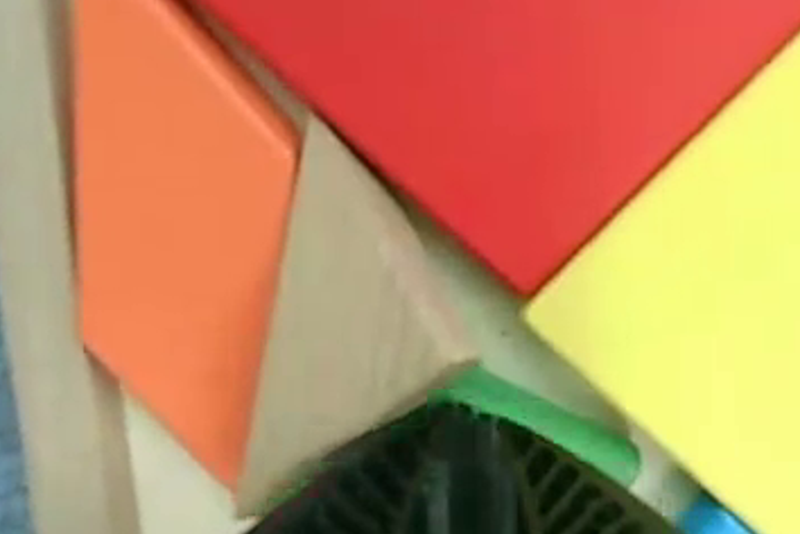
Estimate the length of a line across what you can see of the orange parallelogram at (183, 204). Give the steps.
Physical size: about 2.6 cm
Opposite edges: (73, 204), (292, 204)
Size in pixels = 292 - 73 = 219 px
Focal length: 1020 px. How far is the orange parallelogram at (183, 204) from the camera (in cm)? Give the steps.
Distance = focal length * physical size / size in pixels = 1020 * 2.6 / 219 = 12.1 cm
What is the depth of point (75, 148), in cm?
12.1
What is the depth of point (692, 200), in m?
0.115
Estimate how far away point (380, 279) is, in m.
0.119
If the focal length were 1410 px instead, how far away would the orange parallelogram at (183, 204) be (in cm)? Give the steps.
Distance = focal length * physical size / size in pixels = 1410 * 2.6 / 219 = 16.7 cm
